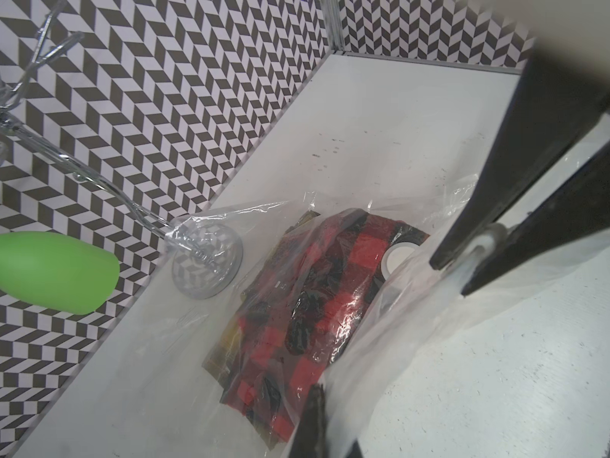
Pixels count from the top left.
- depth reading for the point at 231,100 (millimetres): 550
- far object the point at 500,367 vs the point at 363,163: point at 363,163
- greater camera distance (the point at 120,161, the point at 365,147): point at 365,147
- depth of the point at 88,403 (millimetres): 443
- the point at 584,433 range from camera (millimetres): 267
